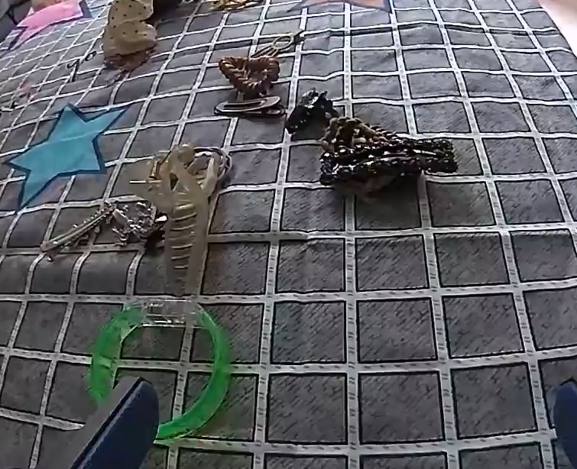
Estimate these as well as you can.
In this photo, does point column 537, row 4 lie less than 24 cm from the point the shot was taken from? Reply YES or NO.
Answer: NO.
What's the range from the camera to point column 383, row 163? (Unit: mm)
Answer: That's 266 mm.
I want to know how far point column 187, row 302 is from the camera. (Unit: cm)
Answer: Somewhere near 25.2 cm.
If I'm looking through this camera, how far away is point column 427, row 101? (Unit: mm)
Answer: I'd estimate 320 mm.
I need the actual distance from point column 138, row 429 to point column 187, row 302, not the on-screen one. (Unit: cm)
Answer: Roughly 15.4 cm in a straight line.
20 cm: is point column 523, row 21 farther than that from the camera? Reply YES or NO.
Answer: YES.
